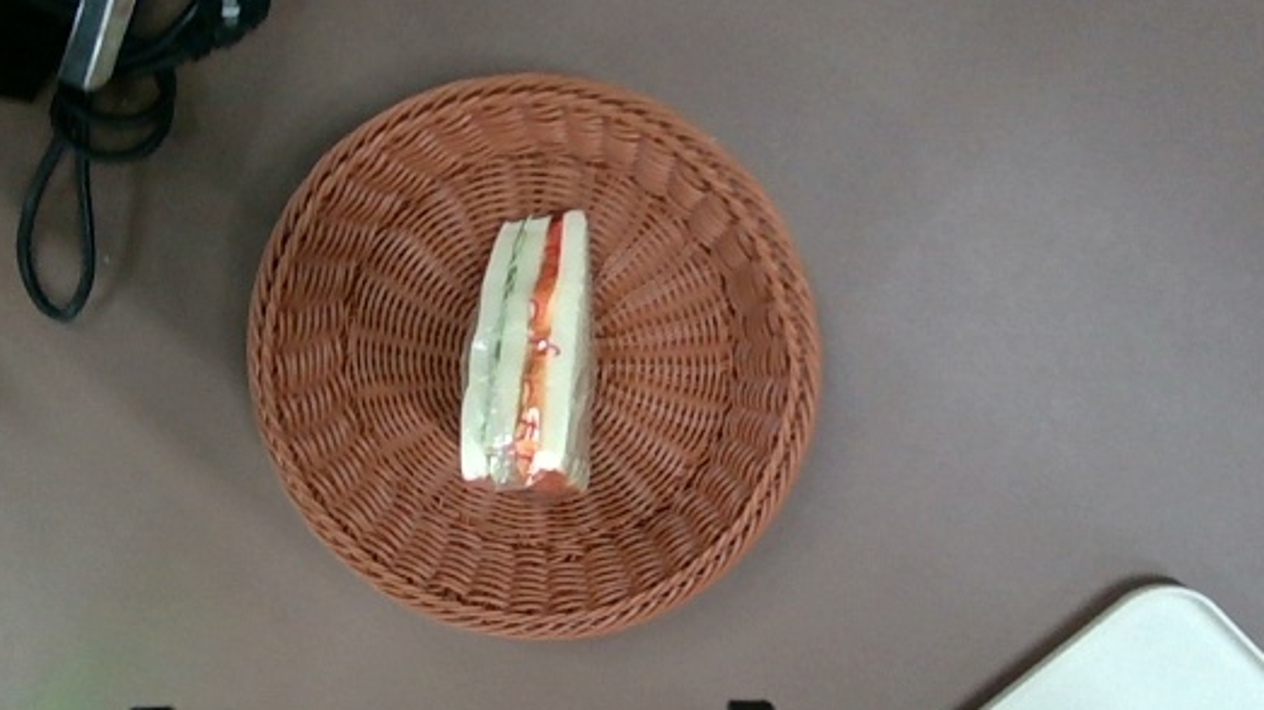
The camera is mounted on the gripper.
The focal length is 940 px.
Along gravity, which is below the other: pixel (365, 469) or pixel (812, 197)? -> It's pixel (812, 197).
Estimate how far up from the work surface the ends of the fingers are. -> I'd estimate 37.4 centimeters.
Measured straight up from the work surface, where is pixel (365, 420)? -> It's 1.6 centimeters up.
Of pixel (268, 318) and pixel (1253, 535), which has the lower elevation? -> It's pixel (1253, 535).
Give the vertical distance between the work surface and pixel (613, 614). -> It's 5.6 centimeters up.
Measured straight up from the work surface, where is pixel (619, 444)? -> It's 1.7 centimeters up.
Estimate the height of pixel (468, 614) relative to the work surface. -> Its height is 5.7 centimeters.
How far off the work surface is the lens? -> It's 51.9 centimeters up.
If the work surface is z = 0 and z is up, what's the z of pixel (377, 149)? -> It's 5.4 centimeters up.
